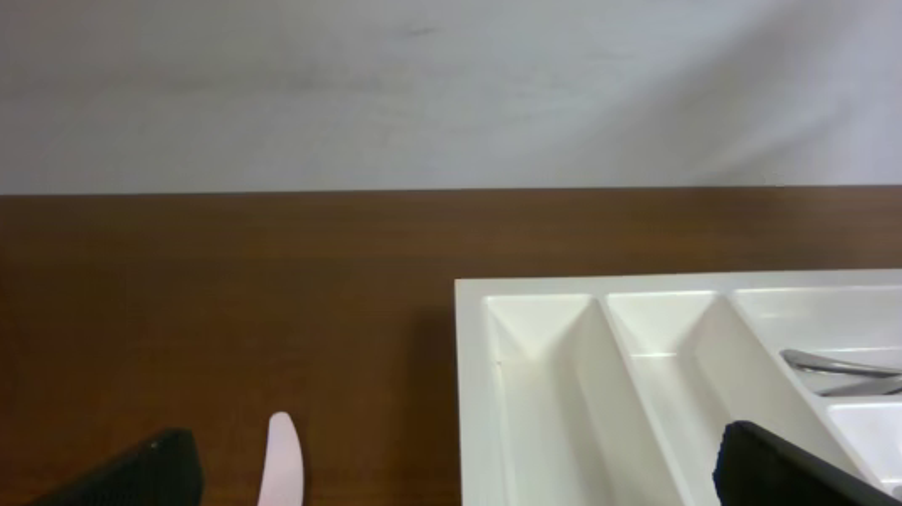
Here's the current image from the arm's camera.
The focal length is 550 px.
Relative to my fingertips, how far to the side is the tray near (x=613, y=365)?
Answer: Right 8.7 cm.
Please estimate how far the tray lies ahead of the gripper tips along its pointing axis.
Answer: ~18.6 cm.
